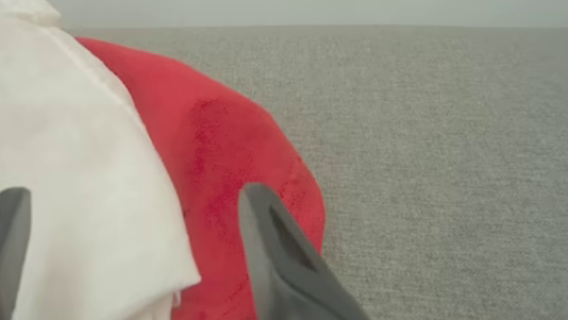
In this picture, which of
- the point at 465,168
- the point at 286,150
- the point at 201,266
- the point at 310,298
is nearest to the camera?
the point at 310,298

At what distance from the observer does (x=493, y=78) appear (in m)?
0.280

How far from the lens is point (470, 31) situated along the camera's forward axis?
339 mm

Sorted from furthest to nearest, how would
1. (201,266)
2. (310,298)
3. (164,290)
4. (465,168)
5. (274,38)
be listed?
1. (274,38)
2. (465,168)
3. (201,266)
4. (164,290)
5. (310,298)

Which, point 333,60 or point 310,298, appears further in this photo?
point 333,60

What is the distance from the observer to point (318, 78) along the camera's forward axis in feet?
0.916

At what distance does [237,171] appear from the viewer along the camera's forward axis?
17.5cm

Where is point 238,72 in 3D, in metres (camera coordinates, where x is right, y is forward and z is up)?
(-0.024, 0.281, 0.046)

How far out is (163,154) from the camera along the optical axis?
16.6 cm

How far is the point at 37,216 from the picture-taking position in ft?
0.409

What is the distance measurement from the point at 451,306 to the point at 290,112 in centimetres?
11.4

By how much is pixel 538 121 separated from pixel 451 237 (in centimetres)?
8.8

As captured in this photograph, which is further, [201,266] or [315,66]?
[315,66]

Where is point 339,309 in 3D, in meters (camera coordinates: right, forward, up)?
(0.008, 0.082, -0.023)

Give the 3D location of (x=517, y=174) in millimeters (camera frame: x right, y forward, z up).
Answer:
(84, 218, -6)

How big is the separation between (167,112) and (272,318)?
0.099 meters

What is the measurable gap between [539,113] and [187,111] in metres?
0.161

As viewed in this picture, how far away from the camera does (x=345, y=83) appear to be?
0.904 ft

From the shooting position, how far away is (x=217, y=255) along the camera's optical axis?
163 mm

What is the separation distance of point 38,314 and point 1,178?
0.121 feet

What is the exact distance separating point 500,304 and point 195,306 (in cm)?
9.0

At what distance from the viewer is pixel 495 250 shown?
18.6 centimetres

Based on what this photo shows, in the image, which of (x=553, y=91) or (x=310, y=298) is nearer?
(x=310, y=298)
